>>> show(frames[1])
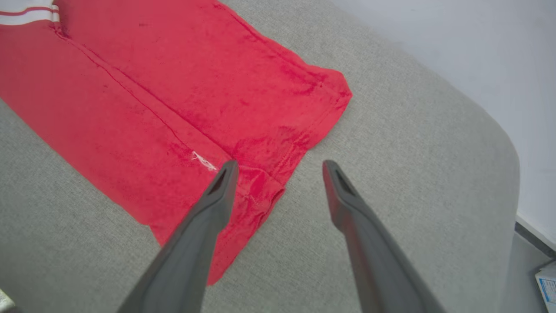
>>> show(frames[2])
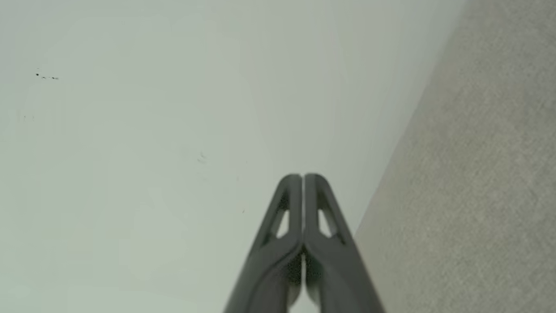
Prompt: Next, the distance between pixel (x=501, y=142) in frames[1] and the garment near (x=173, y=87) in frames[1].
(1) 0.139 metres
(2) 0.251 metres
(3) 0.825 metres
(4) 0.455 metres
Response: 4

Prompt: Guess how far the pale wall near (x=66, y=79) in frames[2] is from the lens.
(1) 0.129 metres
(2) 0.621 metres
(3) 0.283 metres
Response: 2

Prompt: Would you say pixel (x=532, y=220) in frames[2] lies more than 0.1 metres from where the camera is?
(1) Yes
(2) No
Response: 1

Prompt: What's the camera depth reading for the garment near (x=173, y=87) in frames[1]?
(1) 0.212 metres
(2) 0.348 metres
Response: 1

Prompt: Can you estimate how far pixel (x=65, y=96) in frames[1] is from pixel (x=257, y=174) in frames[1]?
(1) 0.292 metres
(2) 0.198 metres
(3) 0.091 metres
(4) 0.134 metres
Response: 2

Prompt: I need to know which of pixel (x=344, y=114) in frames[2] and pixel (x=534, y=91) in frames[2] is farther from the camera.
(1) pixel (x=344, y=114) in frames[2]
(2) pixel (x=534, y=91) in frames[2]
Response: 1

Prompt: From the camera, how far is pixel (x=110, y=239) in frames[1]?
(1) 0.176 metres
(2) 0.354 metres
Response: 1

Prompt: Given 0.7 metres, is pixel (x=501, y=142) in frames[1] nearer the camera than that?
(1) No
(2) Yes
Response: 2

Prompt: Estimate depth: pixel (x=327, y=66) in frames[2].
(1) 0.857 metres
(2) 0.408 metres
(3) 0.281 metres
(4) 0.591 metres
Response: 4

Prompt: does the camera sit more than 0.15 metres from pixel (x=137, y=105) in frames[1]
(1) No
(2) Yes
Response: 2

